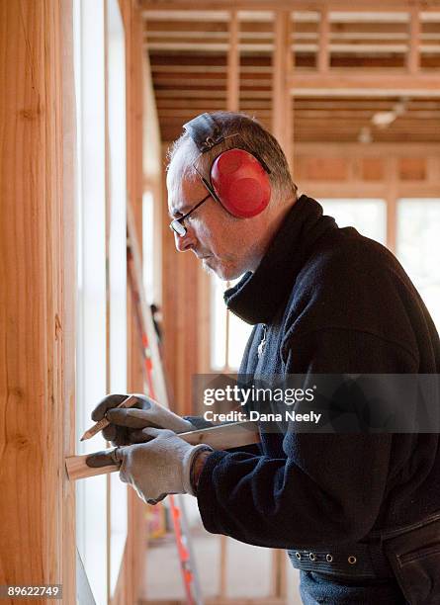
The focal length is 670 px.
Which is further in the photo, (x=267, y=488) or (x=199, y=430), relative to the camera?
(x=199, y=430)

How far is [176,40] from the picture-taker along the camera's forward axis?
13.0 feet

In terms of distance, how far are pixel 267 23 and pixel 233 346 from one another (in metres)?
1.86

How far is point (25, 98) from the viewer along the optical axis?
3.10 ft

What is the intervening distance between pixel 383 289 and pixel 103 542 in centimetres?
114

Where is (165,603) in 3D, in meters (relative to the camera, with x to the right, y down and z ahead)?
(-0.29, 1.59, 3.55)

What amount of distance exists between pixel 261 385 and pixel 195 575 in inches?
69.0

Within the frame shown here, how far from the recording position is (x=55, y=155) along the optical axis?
1.02m

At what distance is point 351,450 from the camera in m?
1.01

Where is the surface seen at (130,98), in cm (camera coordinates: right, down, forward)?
(-34, -78, 257)

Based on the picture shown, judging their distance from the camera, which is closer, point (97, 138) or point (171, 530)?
point (97, 138)

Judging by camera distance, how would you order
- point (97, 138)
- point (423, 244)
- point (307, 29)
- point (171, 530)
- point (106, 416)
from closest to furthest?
1. point (106, 416)
2. point (97, 138)
3. point (307, 29)
4. point (171, 530)
5. point (423, 244)

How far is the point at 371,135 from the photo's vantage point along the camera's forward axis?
21.9ft

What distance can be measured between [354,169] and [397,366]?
20.0ft

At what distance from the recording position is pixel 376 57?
425 cm

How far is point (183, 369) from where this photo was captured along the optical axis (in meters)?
6.53

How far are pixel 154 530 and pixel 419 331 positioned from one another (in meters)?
3.97

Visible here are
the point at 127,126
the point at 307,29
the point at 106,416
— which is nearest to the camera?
the point at 106,416

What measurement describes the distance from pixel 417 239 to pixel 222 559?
458 centimetres

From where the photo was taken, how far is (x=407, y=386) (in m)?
1.09

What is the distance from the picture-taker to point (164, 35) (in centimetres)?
373

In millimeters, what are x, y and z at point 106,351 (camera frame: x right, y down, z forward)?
(-298, 128, 1763)

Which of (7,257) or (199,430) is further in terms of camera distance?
(199,430)
